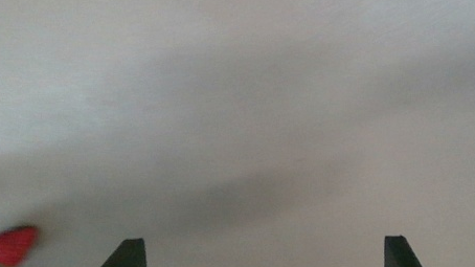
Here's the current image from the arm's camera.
Sideways move to line up with the small red strawberry at (7, 249), please. (in mm)
left 232 mm
In the wrist-mounted camera's picture, how far above or below the tool's aim does the small red strawberry at (7, 249) appear? (in mm)
down 94 mm
Estimate the distance from the camera to the small red strawberry at (7, 249). (in mm)
344 mm
